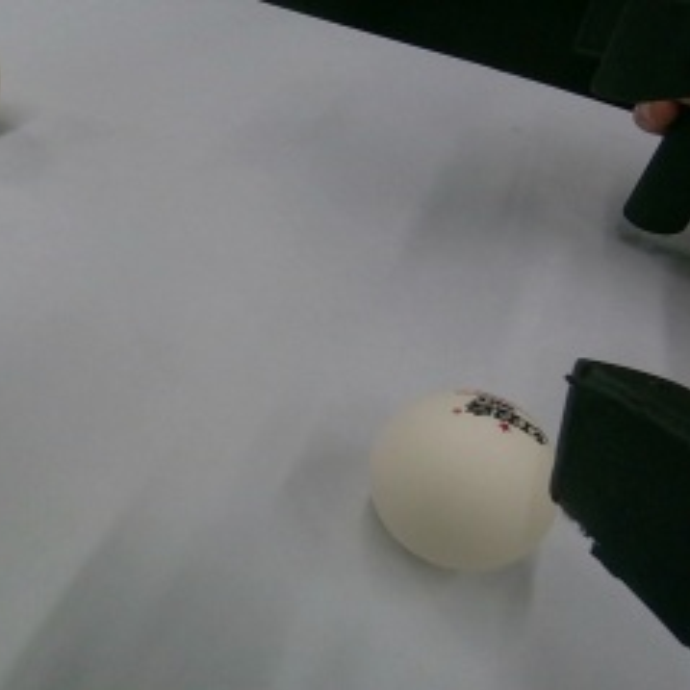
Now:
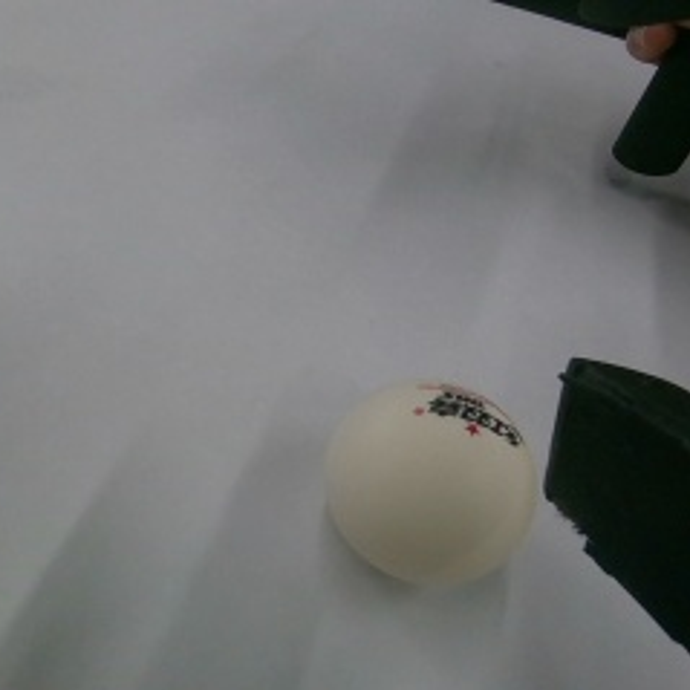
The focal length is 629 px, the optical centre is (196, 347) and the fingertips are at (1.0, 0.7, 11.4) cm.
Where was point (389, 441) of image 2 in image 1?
[431, 436]
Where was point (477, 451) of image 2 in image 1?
[509, 447]
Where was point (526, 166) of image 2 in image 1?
[544, 220]
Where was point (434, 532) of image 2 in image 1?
[470, 518]
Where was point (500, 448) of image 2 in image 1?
[529, 445]
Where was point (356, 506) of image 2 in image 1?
[399, 497]
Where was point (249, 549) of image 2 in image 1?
[295, 541]
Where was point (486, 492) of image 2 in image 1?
[516, 484]
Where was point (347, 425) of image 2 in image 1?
[391, 427]
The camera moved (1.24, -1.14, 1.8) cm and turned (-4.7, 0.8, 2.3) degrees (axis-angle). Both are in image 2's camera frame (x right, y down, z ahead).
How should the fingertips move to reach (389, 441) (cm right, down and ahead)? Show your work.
Same point in image 1: (431, 436)
Lens distortion: small
Without the rotation = (431, 436) rotated by (4.7, -0.8, -2.3) degrees = (422, 374)
Disparity in y = 374 − 441 = -67 px
Pixels from centre = 374 − 347 = 27 px
Depth = (focal length × move down − pixels from centre × move ahead) ÷ disparity = (629 × (-1.14) − 27 × 1.8) ÷ (-67) = (-717.06 − 48.6) ÷ (-67) = -765.66 ÷ (-67) = 11.4 cm
Right of the camera = (x − centre x) × depth ÷ focal length = (389 − 196) × 11.4 ÷ 629 = 3.5 cm
Down from the camera = (y − centre y) × depth ÷ focal length = (441 − 347) × 11.4 ÷ 629 = 1.7 cm
Offset = (right, down, depth) − fingertips = (3.5, 1.7, 11.4) − (1.0, 0.7, 11.4) = (2.5, 1.0, 0.0) cm
Between the fingers? maybe
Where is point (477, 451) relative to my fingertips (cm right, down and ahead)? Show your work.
Same point in image 1: (509, 447)
Lens distortion: small
Without the rotation = (509, 447) rotated by (4.7, -0.8, -2.3) degrees = (498, 382)
Disparity in y = 382 − 451 = -69 px
Pixels from centre = 382 − 347 = 35 px
Depth = (focal length × move down − pixels from centre × move ahead) ÷ disparity = (629 × (-1.14) − 35 × 1.8) ÷ (-69) = (-717.06 − 63) ÷ (-69) = -780.06 ÷ (-69) = 11.3 cm
Right of the camera = (x − centre x) × depth ÷ focal length = (477 − 196) × 11.3 ÷ 629 = 5.0 cm
Down from the camera = (y − centre y) × depth ÷ focal length = (451 − 347) × 11.3 ÷ 629 = 1.9 cm
Offset = (right, down, depth) − fingertips = (5.0, 1.9, 11.3) − (1.0, 0.7, 11.4) = (4.0, 1.2, -0.1) cm
Between the fingers? maybe
